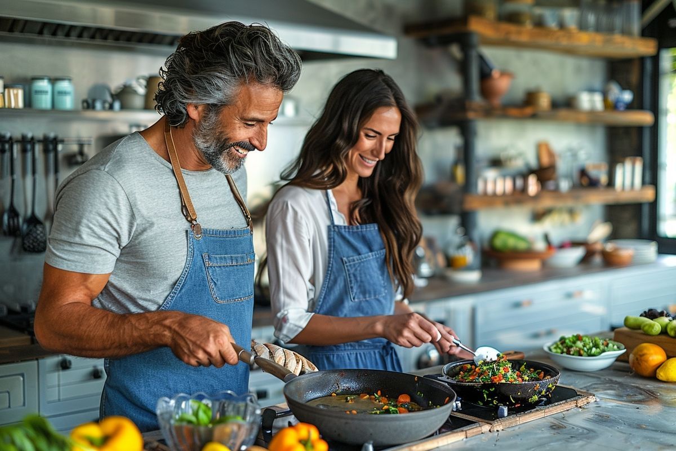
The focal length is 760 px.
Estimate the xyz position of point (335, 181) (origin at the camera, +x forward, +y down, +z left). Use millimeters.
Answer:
(2699, -154, 9)

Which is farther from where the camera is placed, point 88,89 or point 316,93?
point 316,93

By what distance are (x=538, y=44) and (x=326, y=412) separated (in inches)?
174

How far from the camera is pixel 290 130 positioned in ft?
14.9

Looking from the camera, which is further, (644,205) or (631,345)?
(644,205)

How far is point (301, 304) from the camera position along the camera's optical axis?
254 cm

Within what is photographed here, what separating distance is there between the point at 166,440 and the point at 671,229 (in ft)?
19.1

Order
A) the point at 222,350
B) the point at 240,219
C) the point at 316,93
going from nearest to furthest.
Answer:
the point at 222,350 < the point at 240,219 < the point at 316,93

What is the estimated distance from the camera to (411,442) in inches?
68.1

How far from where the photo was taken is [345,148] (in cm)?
267

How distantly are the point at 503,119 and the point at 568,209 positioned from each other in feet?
3.87

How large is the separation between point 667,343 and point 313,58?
2465 millimetres

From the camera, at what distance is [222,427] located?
1.48m

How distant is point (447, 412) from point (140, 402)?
2.87ft

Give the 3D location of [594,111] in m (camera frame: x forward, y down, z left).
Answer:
(5.84, -0.87, -1.96)

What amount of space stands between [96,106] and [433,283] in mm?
2221

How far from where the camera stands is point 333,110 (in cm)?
271

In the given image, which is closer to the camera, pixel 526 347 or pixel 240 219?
pixel 240 219

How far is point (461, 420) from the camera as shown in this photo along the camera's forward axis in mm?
1924

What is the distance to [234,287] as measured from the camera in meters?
2.28

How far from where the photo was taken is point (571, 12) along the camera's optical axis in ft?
18.4

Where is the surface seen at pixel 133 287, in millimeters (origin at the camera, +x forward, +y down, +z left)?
(2080, 169, 557)

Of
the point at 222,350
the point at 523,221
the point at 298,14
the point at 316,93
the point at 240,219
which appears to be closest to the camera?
the point at 222,350
